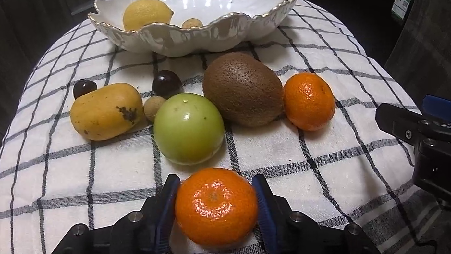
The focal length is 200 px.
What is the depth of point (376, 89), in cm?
18.6
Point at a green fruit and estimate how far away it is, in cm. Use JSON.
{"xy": [188, 126], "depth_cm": 11.7}
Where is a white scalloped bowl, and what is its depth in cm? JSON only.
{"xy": [238, 5], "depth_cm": 28.8}
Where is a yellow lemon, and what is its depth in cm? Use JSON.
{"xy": [143, 12], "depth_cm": 20.0}
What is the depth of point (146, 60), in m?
0.220
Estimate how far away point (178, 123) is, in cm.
11.7
